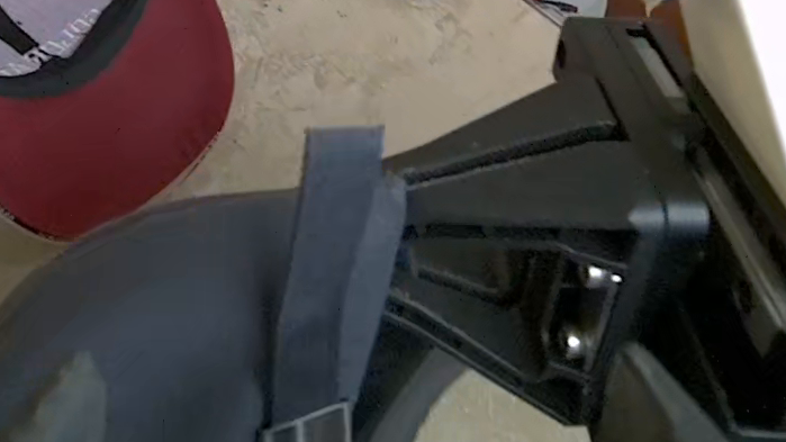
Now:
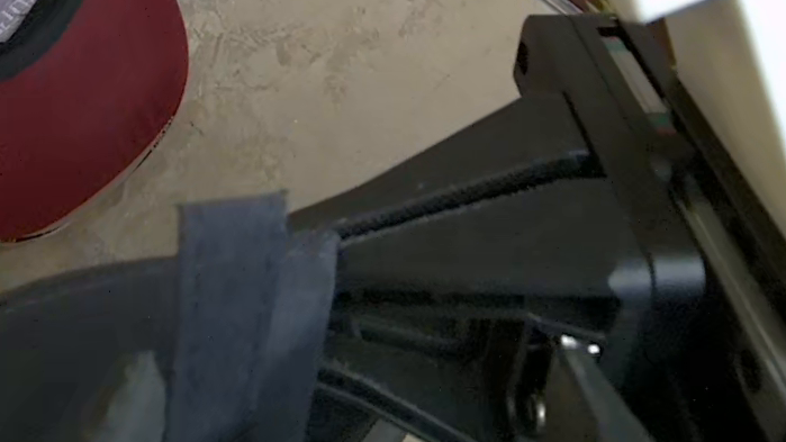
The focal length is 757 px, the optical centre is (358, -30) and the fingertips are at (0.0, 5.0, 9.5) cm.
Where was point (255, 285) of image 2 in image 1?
[357, 199]
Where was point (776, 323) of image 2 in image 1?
[768, 261]
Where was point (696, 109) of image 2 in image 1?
[704, 88]
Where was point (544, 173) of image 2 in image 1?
[578, 137]
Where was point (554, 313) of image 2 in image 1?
[584, 245]
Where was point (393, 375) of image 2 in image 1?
[444, 307]
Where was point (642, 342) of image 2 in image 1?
[657, 271]
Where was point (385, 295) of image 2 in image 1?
[444, 228]
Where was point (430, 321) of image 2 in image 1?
[475, 267]
